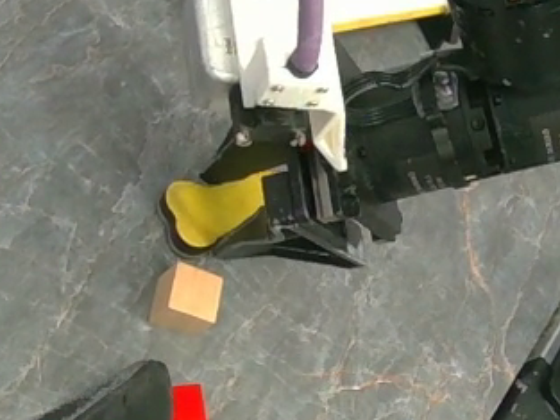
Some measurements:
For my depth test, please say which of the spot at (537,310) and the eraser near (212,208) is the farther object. The spot at (537,310)
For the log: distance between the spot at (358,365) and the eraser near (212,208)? 0.126 meters
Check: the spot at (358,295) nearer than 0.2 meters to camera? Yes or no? No
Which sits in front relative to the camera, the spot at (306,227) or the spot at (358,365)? The spot at (306,227)
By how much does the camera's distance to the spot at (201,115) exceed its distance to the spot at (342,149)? 0.168 meters
